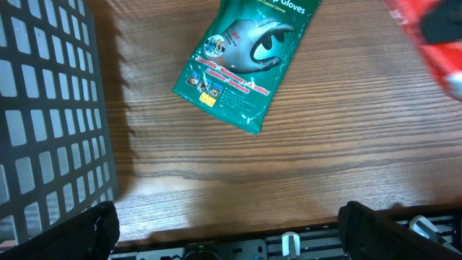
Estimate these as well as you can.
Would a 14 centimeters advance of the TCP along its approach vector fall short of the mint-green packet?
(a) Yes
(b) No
(a) Yes
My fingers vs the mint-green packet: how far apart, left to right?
right: 0.1 centimeters
